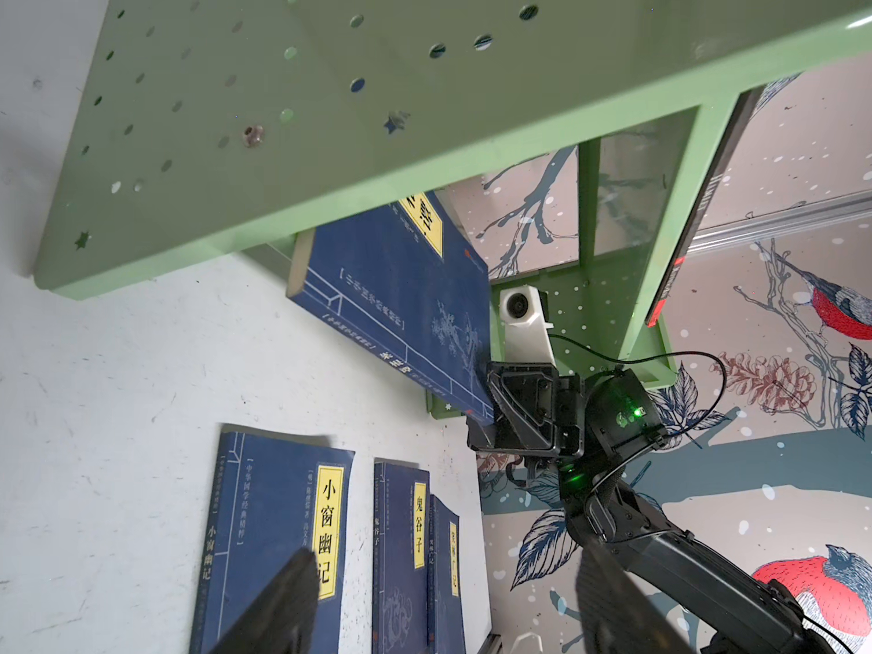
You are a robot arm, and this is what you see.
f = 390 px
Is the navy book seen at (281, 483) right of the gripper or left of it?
left
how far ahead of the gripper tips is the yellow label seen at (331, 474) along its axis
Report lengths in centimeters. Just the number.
18.8
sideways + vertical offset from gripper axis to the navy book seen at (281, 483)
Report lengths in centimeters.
left: 11.7, down: 12.5
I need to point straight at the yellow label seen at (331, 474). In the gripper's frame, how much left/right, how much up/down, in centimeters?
left: 9.5, down: 15.6
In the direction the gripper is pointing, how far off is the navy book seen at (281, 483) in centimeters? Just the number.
14.8
